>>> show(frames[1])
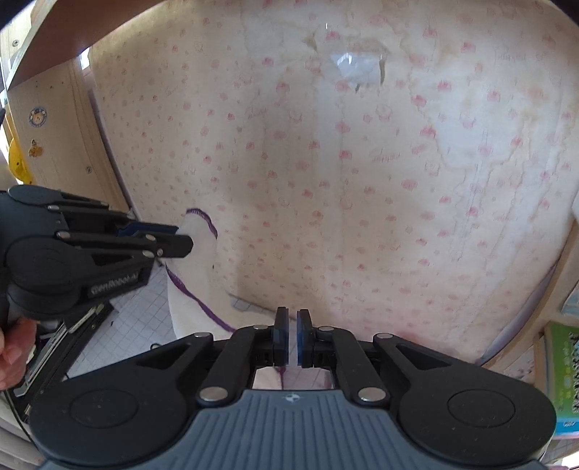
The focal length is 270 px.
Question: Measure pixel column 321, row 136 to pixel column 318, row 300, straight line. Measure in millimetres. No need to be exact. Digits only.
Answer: 218

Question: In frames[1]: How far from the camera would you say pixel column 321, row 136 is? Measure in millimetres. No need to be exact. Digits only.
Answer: 194

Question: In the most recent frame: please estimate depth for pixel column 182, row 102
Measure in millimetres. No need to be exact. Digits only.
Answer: 231

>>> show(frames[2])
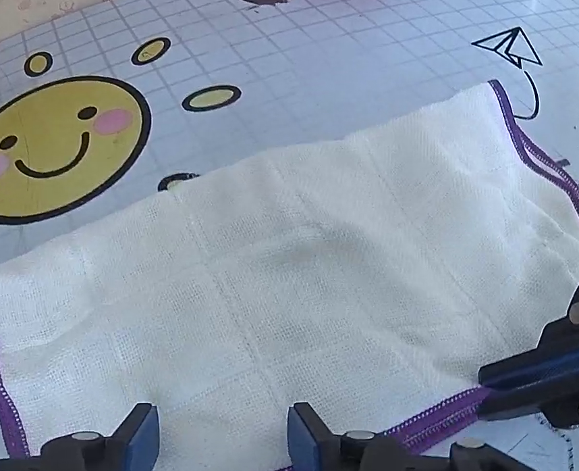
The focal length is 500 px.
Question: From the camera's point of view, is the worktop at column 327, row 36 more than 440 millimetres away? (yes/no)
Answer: No

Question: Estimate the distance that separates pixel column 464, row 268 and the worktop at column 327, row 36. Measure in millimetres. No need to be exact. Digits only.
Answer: 189

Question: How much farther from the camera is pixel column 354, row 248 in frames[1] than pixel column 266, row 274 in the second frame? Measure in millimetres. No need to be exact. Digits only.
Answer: 66

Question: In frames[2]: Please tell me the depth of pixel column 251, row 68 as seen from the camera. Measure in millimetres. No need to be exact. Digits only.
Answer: 291

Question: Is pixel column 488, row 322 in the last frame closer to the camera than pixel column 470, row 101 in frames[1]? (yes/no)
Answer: No

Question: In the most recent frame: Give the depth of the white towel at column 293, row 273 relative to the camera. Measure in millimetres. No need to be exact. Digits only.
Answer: 195

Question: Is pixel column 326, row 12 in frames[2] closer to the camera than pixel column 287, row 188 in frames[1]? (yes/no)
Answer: No

